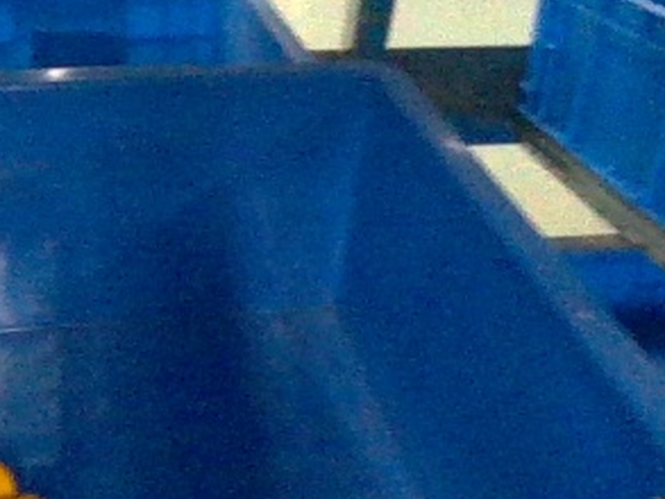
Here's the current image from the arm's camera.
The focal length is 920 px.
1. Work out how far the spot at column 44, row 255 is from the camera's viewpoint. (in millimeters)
546 mm.
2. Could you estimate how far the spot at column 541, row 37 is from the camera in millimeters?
994 mm.
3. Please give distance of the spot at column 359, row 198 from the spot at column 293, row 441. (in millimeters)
153 mm.
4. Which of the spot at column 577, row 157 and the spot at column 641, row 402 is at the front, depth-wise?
The spot at column 641, row 402.
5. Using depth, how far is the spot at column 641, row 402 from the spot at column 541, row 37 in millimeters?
740 mm.
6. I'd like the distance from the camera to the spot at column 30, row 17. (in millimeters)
881 mm.
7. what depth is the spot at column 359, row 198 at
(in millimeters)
565 mm.
